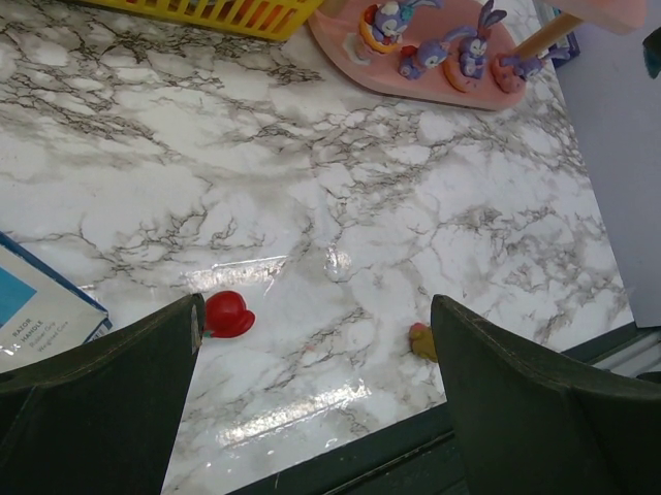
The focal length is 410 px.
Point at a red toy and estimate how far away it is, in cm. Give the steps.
Pixel: (228, 320)
Endpoints: (229, 291), (229, 337)
Size in the image = 337 - 291 = 46 px
Real size ~ 3.4 cm
Depth = focal length * real size / size in the image = 410 * 3.4 / 46 = 30.3 cm
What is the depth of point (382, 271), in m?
0.435
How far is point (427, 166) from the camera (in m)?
0.512
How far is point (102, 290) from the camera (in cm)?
29.5
